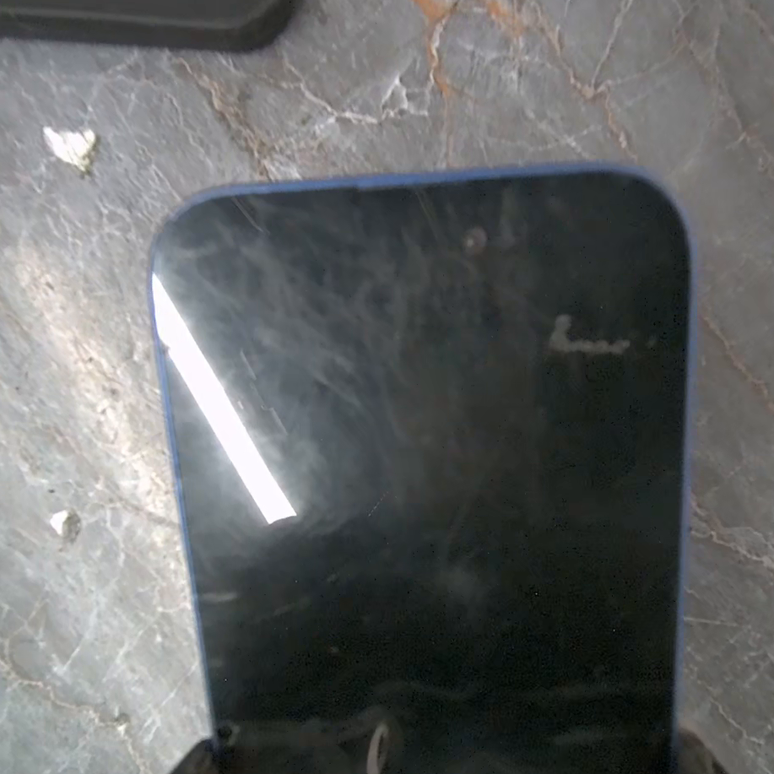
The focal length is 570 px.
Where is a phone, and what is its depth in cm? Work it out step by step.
Pixel: (423, 344)
Endpoints: (191, 576), (680, 569)
Span in the image = sqrt((680 - 191)^2 + (576 - 569)^2) = 489 px
Physical span: about 7.0 cm
Distance from the camera = focal length * physical span / span in the image = 570 * 7.0 / 489 = 8.2 cm
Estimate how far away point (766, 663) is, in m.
0.148
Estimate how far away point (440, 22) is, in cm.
12.8
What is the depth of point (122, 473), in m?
0.136
